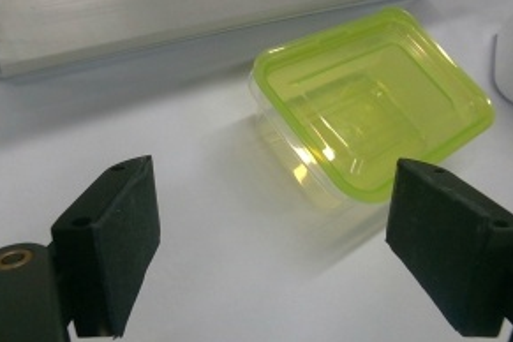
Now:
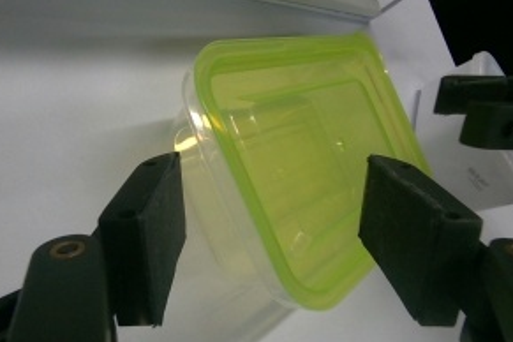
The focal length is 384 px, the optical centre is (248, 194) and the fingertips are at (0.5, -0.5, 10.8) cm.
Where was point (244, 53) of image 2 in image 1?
[287, 53]
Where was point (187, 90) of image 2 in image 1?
[254, 91]
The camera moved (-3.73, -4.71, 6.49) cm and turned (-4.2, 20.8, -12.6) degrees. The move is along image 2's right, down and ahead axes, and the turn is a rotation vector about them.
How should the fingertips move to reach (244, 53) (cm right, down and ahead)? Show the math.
Match in image 1: (287, 53)
Lens distortion: small
Corrected for the turn = (287, 53) rotated by (4.2, -20.8, 12.6) degrees = (180, 14)
Disparity in x = 180 - 244 = -64 px
Pixels from centre = 180 - 248 = -68 px
Depth = (focal length * move right - pixels from centre * move ahead) / disparity = (384 * (-3.73) - (-68) * 6.49) / (-64) = (-1432.32 - (-441.32)) / (-64) = -991 / (-64) = 15.5 cm
Right of the camera = (x - centre x) * depth / focal length = (244 - 248) * 15.5 / 384 = -0.2 cm
Down from the camera = (y - centre y) * depth / focal length = (53 - 194) * 15.5 / 384 = -5.7 cm
Offset = (right, down, depth) - fingertips = (-0.2, -5.7, 15.5) - (0.5, -0.5, 10.8) = (-0.7, -5.2, 4.7) cm
Is that point where the fingertips would close? no
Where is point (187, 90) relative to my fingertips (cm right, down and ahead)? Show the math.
Match in image 1: (254, 91)
Lens distortion: small
Corrected for the turn = (254, 91) rotated by (4.2, -20.8, 12.6) degrees = (137, 42)
Disparity in x = 137 - 187 = -50 px
Pixels from centre = 137 - 248 = -111 px
Depth = (focal length * move right - pixels from centre * move ahead) / disparity = (384 * (-3.73) - (-111) * 6.49) / (-50) = (-1432.32 - (-720.39)) / (-50) = -711.93 / (-50) = 14.2 cm
Right of the camera = (x - centre x) * depth / focal length = (187 - 248) * 14.2 / 384 = -2.3 cm
Down from the camera = (y - centre y) * depth / focal length = (90 - 194) * 14.2 / 384 = -3.8 cm
Offset = (right, down, depth) - fingertips = (-2.3, -3.8, 14.2) - (0.5, -0.5, 10.8) = (-2.8, -3.3, 3.4) cm
Is that point where the fingertips would close? no
